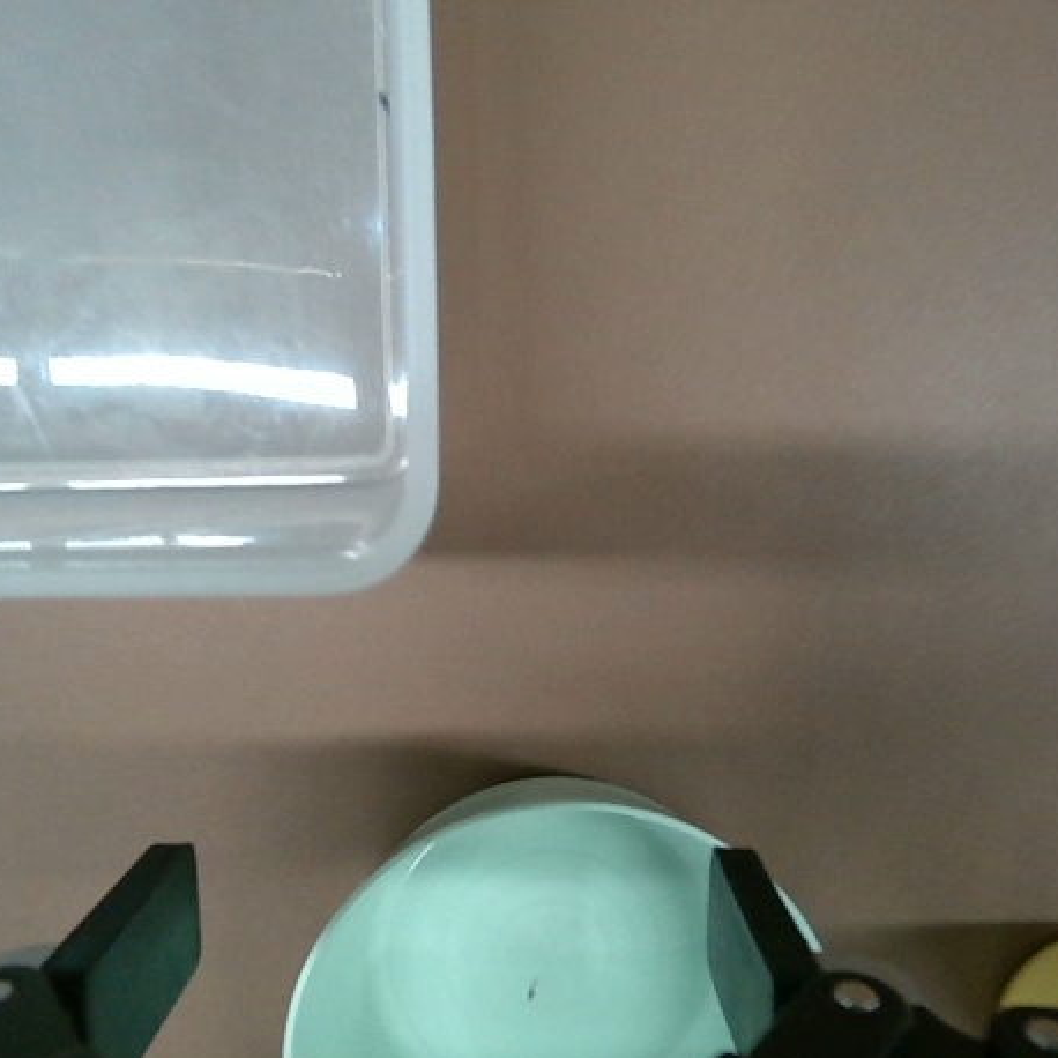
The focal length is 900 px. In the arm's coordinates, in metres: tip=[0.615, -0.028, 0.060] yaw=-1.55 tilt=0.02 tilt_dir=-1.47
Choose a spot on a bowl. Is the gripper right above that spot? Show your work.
Bowl: pixel (534, 971)
Where the gripper would land: (460, 819)
Error right in the picture ≈ 0.018 m
Error up in the picture ≈ -0.049 m
Picture right, in the arm's axes = (cos(yaw), sin(yaw)) = (cos(-1.55), sin(-1.55)) = (0.021, -1.000)
Picture up, in the arm's axes = (-sin(yaw), cos(yaw)) = (1.000, 0.021)
Move = error right × picture right + error up × picture up = 0.018 × (0.021, -1.000) + (-0.049) × (1.000, 0.021) = (-0.049, -0.019) m
New position = tip + move = (0.615, -0.028) + (-0.049, -0.019) = (0.566, -0.047) m
Distance to move = √((-0.049)² + (-0.019)²) = 0.053 m
Lined up (within 0.02 m)? 0.053 ≥ 0.02, so no
